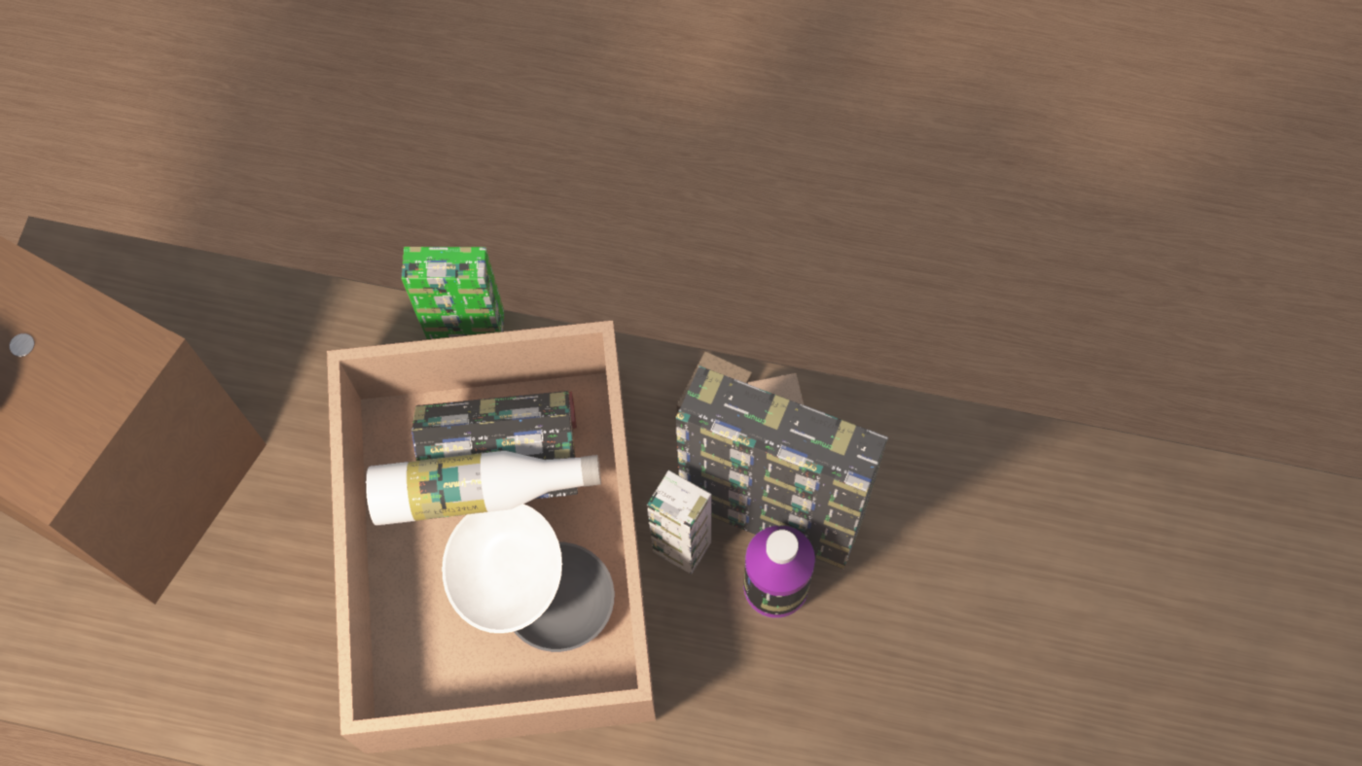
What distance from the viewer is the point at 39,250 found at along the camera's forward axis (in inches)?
75.63

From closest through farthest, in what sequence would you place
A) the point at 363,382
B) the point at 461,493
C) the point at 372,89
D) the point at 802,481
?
the point at 802,481 → the point at 461,493 → the point at 363,382 → the point at 372,89

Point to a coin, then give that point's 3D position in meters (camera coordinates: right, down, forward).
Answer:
(21, 345), at (-0.611, -0.035, 1.545)

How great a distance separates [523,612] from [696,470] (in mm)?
236

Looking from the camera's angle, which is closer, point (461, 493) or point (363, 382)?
point (461, 493)

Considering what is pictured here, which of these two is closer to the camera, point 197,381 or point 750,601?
point 197,381

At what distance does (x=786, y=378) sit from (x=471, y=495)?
14.75 inches

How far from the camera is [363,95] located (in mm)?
2869

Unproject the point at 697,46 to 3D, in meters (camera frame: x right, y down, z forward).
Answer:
(0.028, -0.585, 2.894)

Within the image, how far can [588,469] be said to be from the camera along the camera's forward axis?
1673mm

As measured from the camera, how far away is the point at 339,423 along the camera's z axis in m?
1.712

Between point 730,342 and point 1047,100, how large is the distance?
703 mm

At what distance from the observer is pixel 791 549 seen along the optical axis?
1.611 m

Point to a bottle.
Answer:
(470, 484)

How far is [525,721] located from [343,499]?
0.289 metres

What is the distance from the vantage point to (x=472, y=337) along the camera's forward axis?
1.743 metres

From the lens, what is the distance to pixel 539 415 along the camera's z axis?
1.703 metres

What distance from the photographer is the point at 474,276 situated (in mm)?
1718

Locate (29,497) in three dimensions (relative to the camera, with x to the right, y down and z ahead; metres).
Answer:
(-0.584, 0.103, 1.494)
